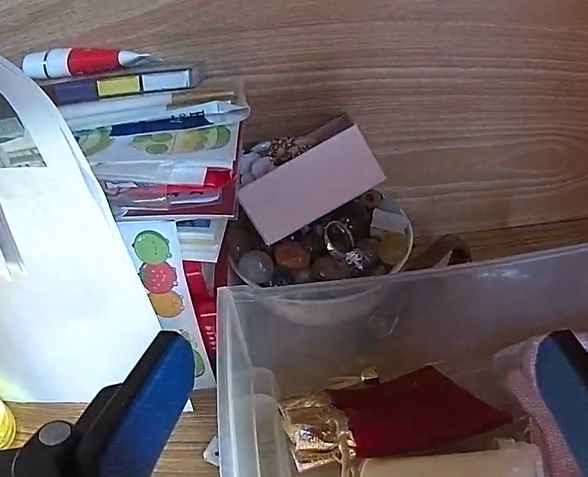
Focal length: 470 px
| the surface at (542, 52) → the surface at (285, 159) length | 19 cm |
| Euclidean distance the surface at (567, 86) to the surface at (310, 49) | 18 cm |
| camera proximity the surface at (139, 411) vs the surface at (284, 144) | The surface at (139, 411) |
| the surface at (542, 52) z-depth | 26 cm |
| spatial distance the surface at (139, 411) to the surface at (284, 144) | 20 cm |
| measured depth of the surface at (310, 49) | 26 cm |
